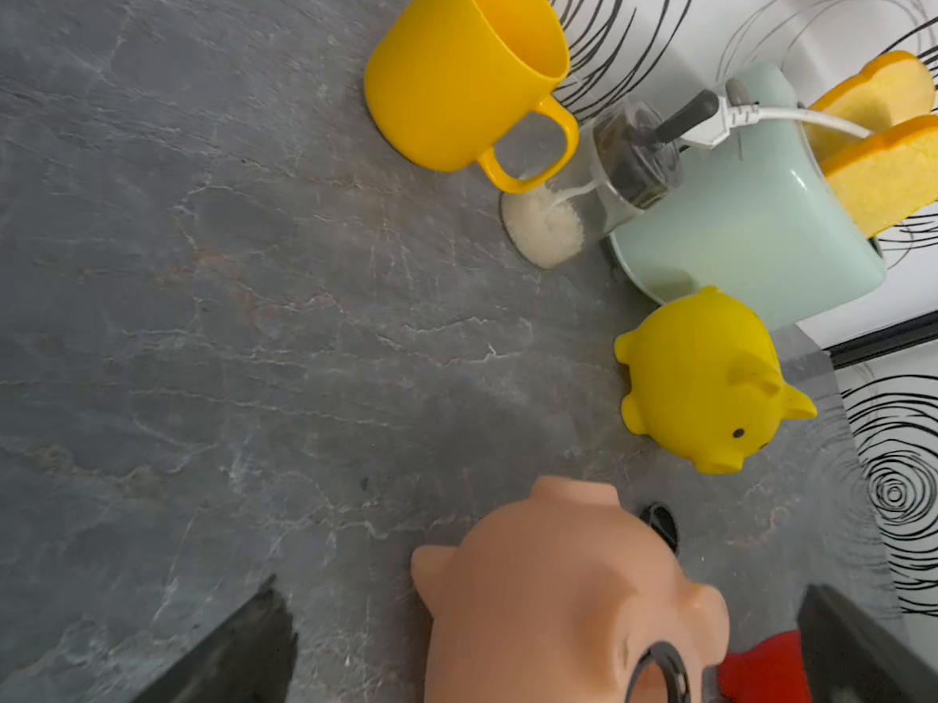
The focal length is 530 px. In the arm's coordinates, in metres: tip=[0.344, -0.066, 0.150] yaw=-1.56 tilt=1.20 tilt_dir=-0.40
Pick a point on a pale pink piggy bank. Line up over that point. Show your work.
Pale pink piggy bank: pixel (576, 632)
Going straight down, the gripper lands at: (231, 629)
Offset right in the picture ≈ 0.067 m
Offset up in the picture ≈ -0.002 m
Picture right, in the arm's axes = (cos(yaw), sin(yaw)) = (cos(-1.56), sin(-1.56)) = (0.011, -1.000)
Picture up, in the arm's axes = (-sin(yaw), cos(yaw)) = (1.000, 0.011)
Move = offset right × picture right + offset up × picture up = 0.067 × (0.011, -1.000) + (-0.002) × (1.000, 0.011) = (-0.001, -0.067) m
Goal = tip + move = (0.344, -0.066) + (-0.001, -0.067) = (0.343, -0.133) m
Distance to move = √((-0.001)² + (-0.067)²) = 0.067 m
Lined up before moving (within 0.02 m)? 0.067 ≥ 0.02, so no
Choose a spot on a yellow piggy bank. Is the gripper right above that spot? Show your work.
Yellow piggy bank: pixel (708, 398)
Going straight down, the gripper lands at: (231, 629)
Offset right in the picture ≈ 0.227 m
Offset up in the picture ≈ 0.123 m
Picture right, in the arm's axes = (cos(yaw), sin(yaw)) = (cos(-1.56), sin(-1.56)) = (0.011, -1.000)
Picture up, in the arm's axes = (-sin(yaw), cos(yaw)) = (1.000, 0.011)
Move = offset right × picture right + offset up × picture up = 0.227 × (0.011, -1.000) + 0.123 × (1.000, 0.011) = (0.125, -0.226) m
Goal = tip + move = (0.344, -0.066) + (0.125, -0.226) = (0.469, -0.292) m
Distance to move = √(0.125² + (-0.226)²) = 0.258 m
Lined up (within 0.02 m)? 0.258 ≥ 0.02, so no
